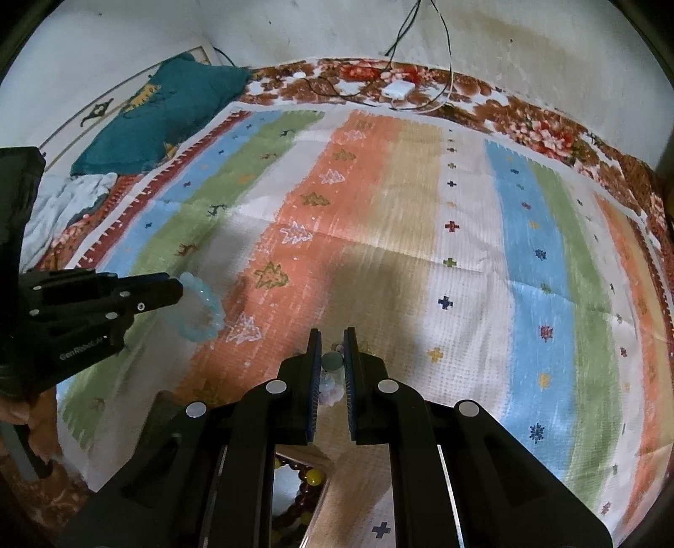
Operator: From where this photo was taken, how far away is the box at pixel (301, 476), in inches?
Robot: Approximately 6.4 in.
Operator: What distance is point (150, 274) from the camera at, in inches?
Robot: Approximately 5.9 in.
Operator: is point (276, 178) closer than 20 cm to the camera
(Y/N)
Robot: N.
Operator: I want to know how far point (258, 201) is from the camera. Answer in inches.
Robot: Approximately 14.2 in.
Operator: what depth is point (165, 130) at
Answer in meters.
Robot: Approximately 0.471 m.
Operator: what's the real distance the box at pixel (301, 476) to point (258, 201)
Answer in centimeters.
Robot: Approximately 34.8 cm.
